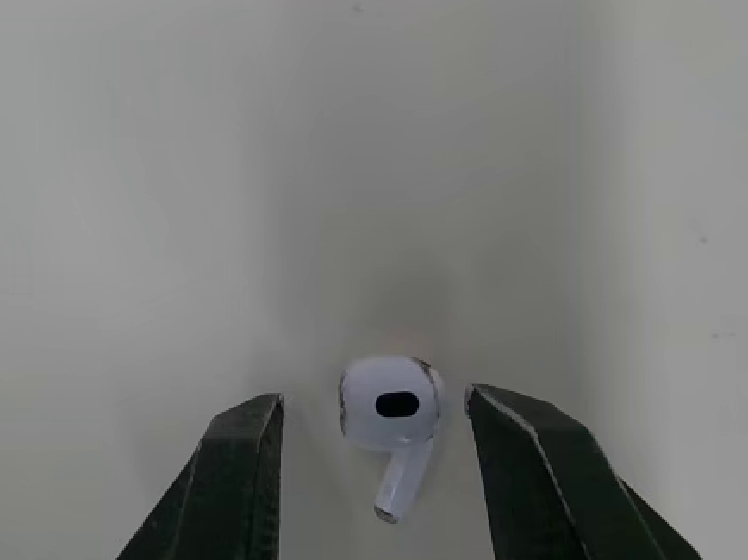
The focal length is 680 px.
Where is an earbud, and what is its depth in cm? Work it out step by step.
Location: (388, 395)
Edge pixels: (350, 440), (431, 440)
Apparent size = 431 − 350 = 81 px
Physical size ≈ 1.2 cm
Depth = focal length × physical size ÷ apparent size = 680 × 1.2 ÷ 81 = 10.1 cm
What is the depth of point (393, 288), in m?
0.100
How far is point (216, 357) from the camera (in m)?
0.105
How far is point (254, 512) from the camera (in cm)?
7.0
